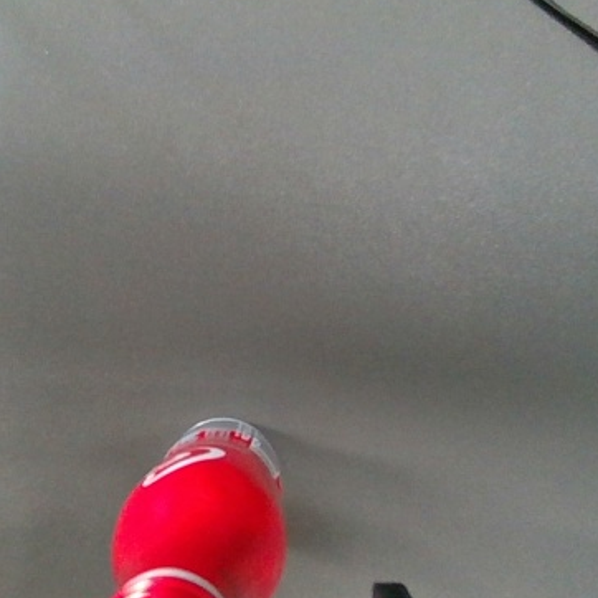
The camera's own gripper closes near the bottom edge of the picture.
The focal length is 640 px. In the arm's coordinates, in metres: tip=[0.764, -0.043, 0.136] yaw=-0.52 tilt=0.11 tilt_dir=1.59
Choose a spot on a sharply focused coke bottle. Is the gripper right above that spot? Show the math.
Sharply focused coke bottle: at (200, 536)
Where the gripper would land: (177, 594)
Offset right in the image ~ 0.006 m
Offset up in the image ~ 0.015 m
Image right, in the arm's axes = (cos(yaw), sin(yaw)) = (cos(-0.52), sin(-0.52)) = (0.868, -0.497)
Image up, in the arm's axes = (-sin(yaw), cos(yaw)) = (0.497, 0.868)
Move = offset right * image right + offset up * image up = 0.006 * (0.868, -0.497) + 0.015 * (0.497, 0.868) = (0.013, 0.010) m
New position = tip + move = (0.764, -0.043) + (0.013, 0.010) = (0.777, -0.033) m
Length of the move = sqrt(0.013**2 + 0.010**2) = 0.016 m
Lined up (within 0.02 m)? 0.016 < 0.02, so yes
